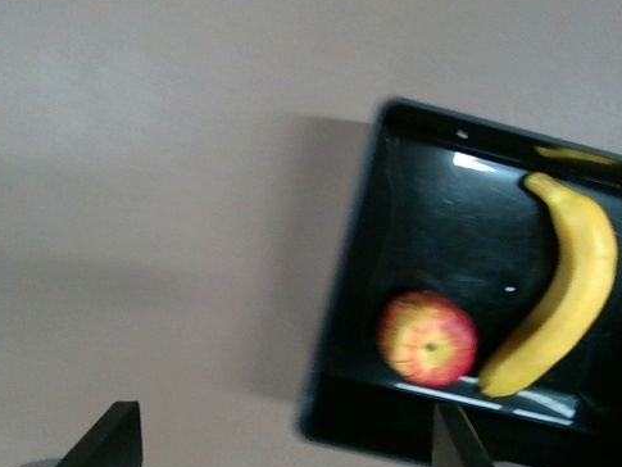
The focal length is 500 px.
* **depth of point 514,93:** 40.4 cm.
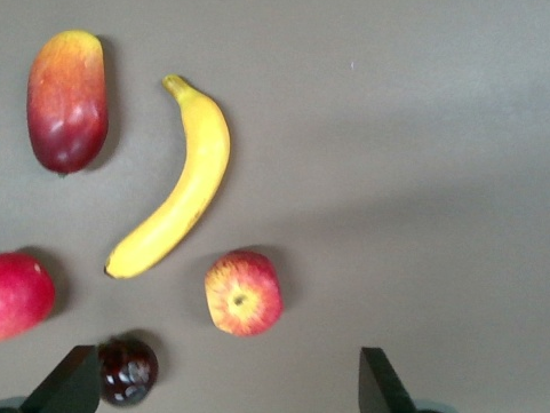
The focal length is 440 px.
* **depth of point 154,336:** 43.3 cm.
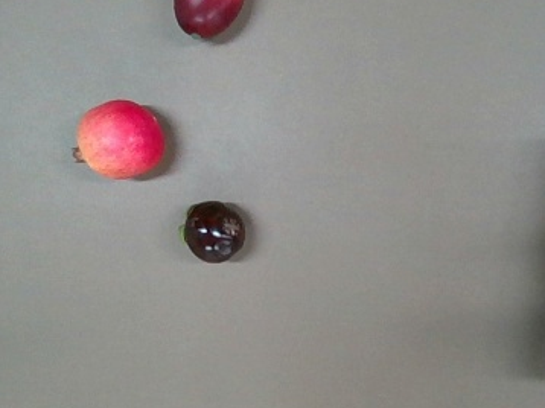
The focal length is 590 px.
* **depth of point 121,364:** 64.9 cm.
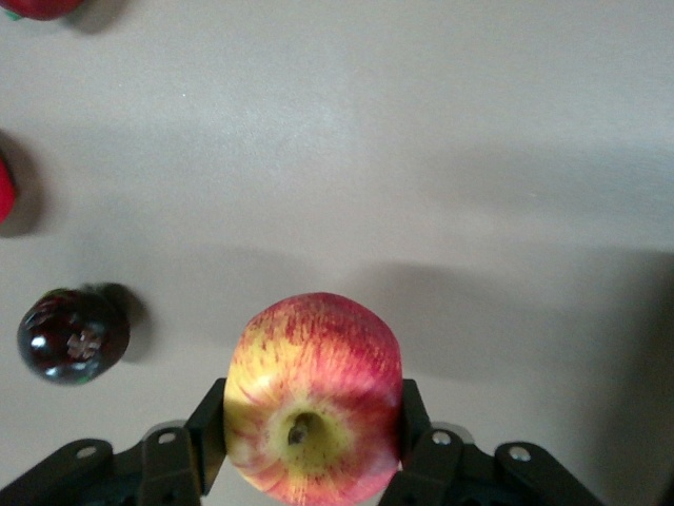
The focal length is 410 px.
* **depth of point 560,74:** 20.5 cm.
